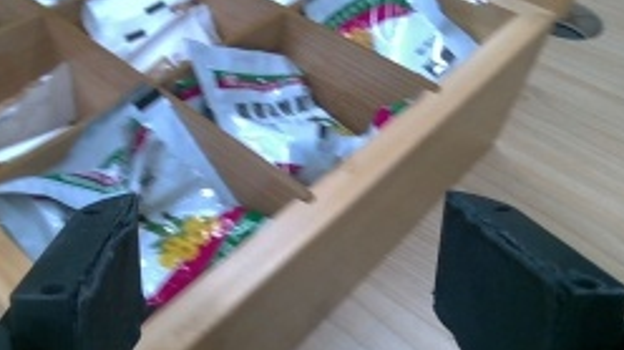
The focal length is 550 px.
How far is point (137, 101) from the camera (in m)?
0.18
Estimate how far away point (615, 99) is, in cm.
30.5
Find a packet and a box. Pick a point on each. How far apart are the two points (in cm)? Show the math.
Packet: at (267, 112), depth ≈ 20.8 cm
Box: at (220, 336), depth ≈ 14.0 cm
Difference in the image plane ≈ 6.9 cm
Depth difference = 20.8 - 14.0 = 6.8 cm
Total distance = sqrt(difference in the image plane^2 + depth difference^2) = sqrt(6.9^2 + 6.8^2) = 9.7 cm
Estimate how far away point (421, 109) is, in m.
0.18
